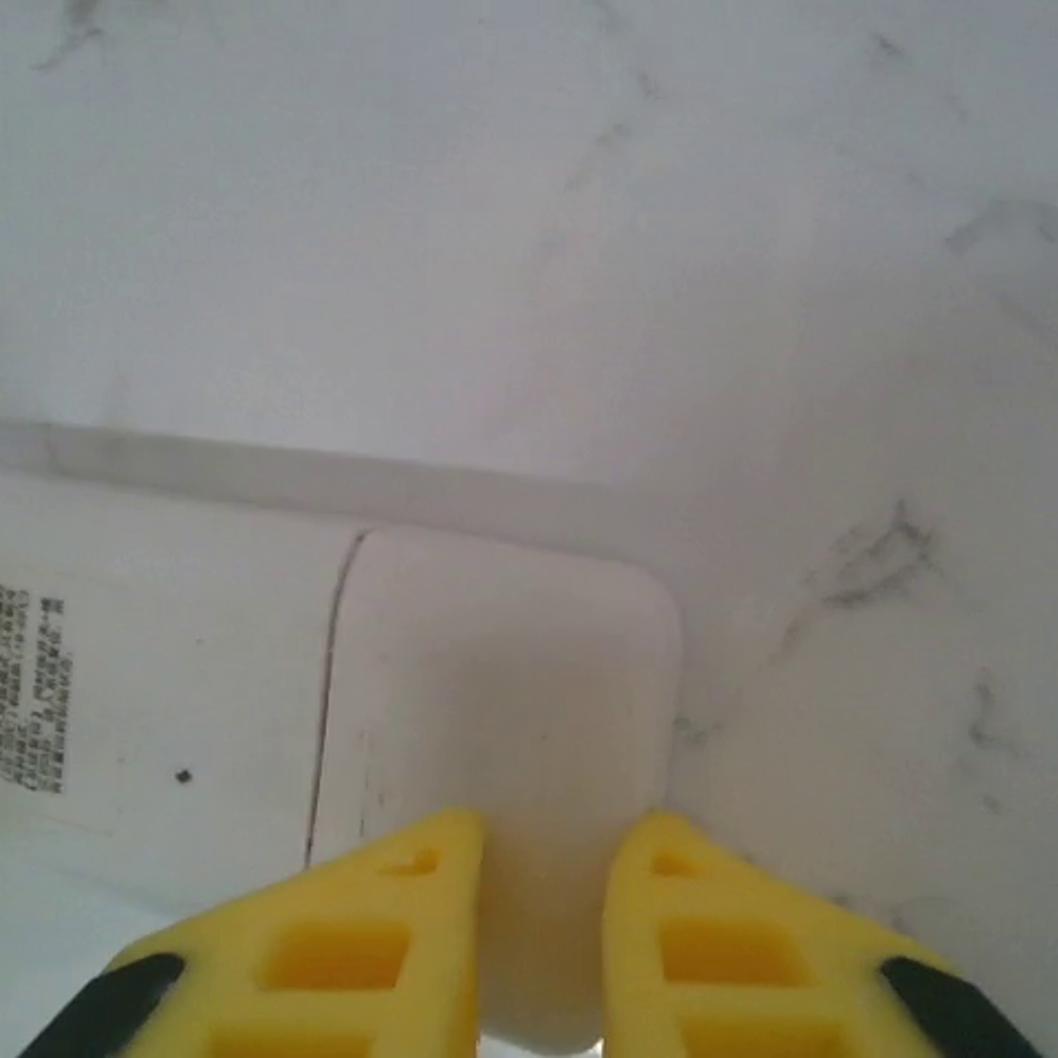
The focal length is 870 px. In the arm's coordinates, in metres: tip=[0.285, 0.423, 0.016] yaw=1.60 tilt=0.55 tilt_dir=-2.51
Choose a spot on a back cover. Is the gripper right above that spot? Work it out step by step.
Back cover: at (499, 664)
Going straight down, the gripper lands at: (536, 871)
Gap right in the picture ≈ -0.002 m
Gap up in the picture ≈ 0.023 m
Picture right, in the arm's axes = (cos(yaw), sin(yaw)) = (cos(1.60), sin(1.60)) = (-0.029, 1.000)
Picture up, in the arm's axes = (-sin(yaw), cos(yaw)) = (-1.000, -0.029)
Move = gap right · picture right + gap up · picture up = -0.002 · (-0.029, 1.000) + 0.023 · (-1.000, -0.029) = (-0.023, -0.003) m
New position = tip + move = (0.285, 0.423) + (-0.023, -0.003) = (0.262, 0.420) m
Distance to move = √((-0.023)² + (-0.003)²) = 0.023 m
Lined up (within 0.02 m)? 0.023 ≥ 0.02, so no
